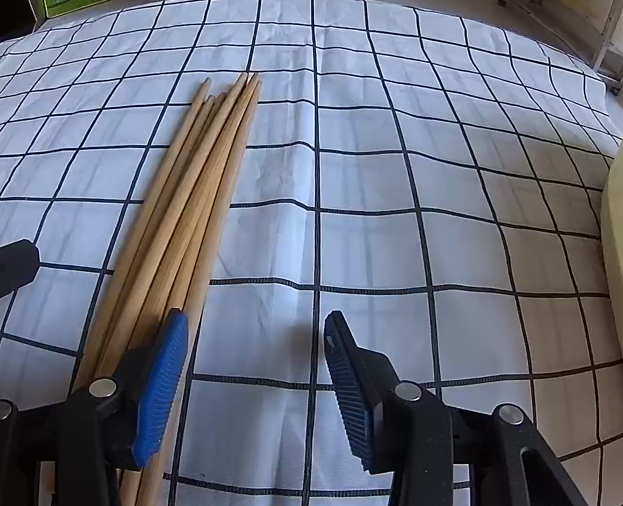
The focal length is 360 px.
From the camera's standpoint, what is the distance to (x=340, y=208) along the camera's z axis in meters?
0.16

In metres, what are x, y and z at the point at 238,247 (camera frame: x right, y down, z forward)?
(-0.030, -0.002, 0.146)

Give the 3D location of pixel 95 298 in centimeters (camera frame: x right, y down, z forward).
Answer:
(-8.9, 2.0, 12.8)

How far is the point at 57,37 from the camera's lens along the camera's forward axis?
24.7 cm

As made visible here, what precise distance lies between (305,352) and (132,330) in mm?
63

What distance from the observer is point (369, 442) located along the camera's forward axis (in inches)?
2.81

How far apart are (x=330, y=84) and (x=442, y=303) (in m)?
0.15

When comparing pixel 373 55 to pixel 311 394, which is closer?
pixel 311 394

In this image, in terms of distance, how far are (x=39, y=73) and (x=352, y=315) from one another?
0.32 metres

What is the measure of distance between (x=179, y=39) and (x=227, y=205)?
0.19 m

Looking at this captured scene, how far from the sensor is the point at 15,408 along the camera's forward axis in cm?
5.4

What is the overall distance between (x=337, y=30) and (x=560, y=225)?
222mm

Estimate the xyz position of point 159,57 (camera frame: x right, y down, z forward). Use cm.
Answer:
(-11.1, -15.0, 22.4)

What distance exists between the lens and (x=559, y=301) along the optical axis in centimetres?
14.5

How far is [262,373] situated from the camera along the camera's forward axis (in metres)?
0.12

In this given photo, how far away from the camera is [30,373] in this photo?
0.351 ft

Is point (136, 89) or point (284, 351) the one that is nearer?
point (284, 351)

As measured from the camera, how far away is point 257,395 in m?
0.12

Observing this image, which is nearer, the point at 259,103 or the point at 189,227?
the point at 189,227

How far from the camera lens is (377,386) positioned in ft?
0.27

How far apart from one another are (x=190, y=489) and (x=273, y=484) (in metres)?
0.03

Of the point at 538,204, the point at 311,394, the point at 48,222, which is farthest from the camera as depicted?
the point at 538,204

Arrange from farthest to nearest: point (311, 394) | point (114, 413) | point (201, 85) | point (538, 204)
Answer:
1. point (201, 85)
2. point (538, 204)
3. point (311, 394)
4. point (114, 413)
